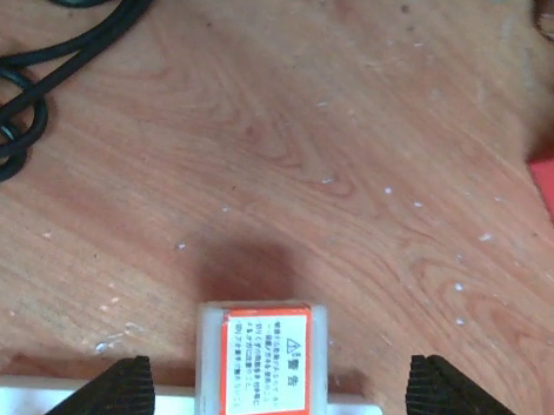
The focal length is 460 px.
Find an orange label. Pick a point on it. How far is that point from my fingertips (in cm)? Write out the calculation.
Where the fingertips would meet: pixel (279, 378), depth ≈ 9.5 cm
Orange label: pixel (266, 340), depth ≈ 16.7 cm
Forward = object depth − fingertip depth = 16.7 − 9.5 = 7.2 cm
Right of the fingertips ≈ -0.4 cm
Down from the fingertips ≈ 1.1 cm
Distance = √(forward² + right² + down²) = √(7.2² + (-0.4)² + 1.1²) = 7.3 cm
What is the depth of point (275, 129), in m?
0.210
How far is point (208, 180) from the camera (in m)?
0.199
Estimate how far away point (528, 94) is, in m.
0.262
